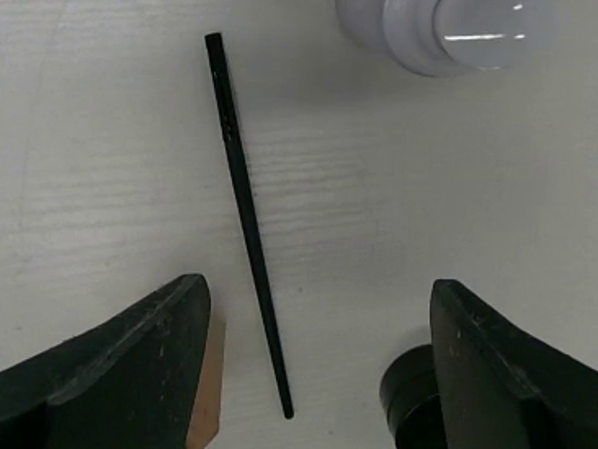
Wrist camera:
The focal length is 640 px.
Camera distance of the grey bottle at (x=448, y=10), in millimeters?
Somewhere near 122 millimeters.
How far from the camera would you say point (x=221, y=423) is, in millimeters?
About 278 millimeters.
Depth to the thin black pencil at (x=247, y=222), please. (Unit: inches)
I'd say 9.5 inches.
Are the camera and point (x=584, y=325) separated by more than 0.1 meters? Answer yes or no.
yes
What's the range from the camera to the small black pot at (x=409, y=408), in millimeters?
Maybe 247 millimeters.
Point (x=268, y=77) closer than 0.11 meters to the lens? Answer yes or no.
no
